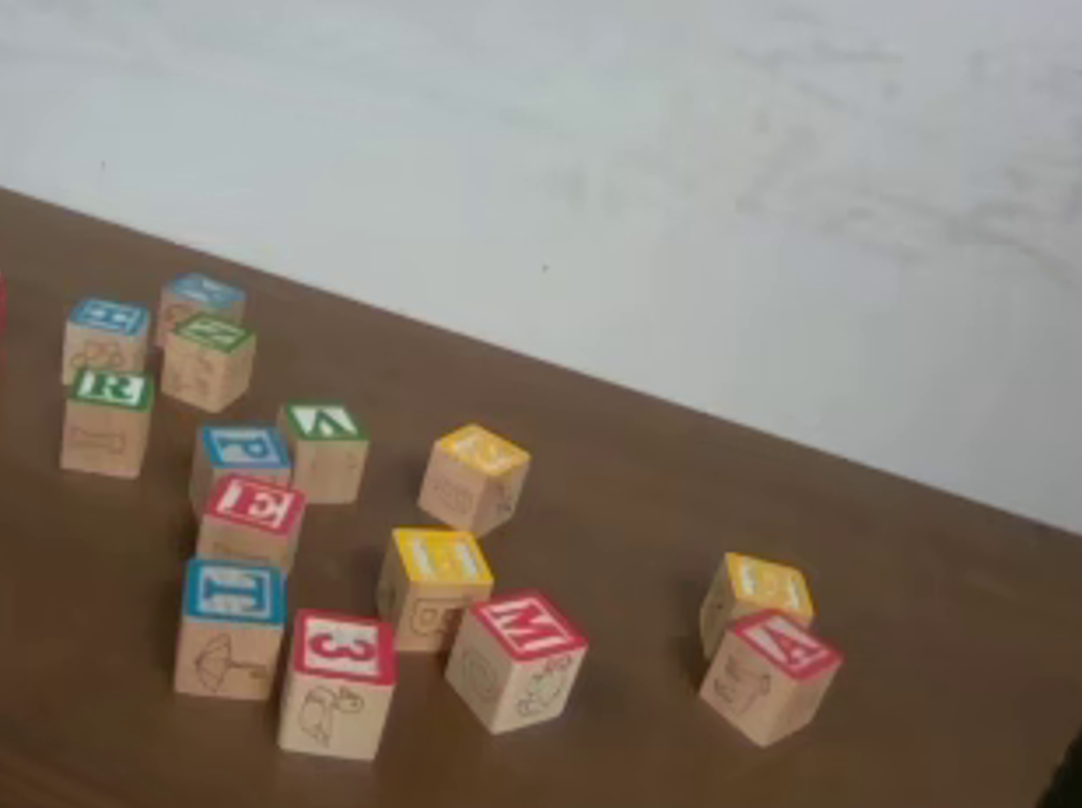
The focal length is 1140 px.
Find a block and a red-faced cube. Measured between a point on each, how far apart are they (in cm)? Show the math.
Block: pixel (341, 669), depth ≈ 33.0 cm
Red-faced cube: pixel (519, 648), depth ≈ 35.6 cm
Offset across the image ≈ 5.5 cm
Depth offset = 35.6 − 33.0 = 2.6 cm
Straight-line distance = √(offset across the image² + depth offset²) = √(5.5² + 2.6²) = 6.1 cm
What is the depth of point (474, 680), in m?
0.37
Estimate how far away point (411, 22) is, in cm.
58.2
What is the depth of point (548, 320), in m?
0.62
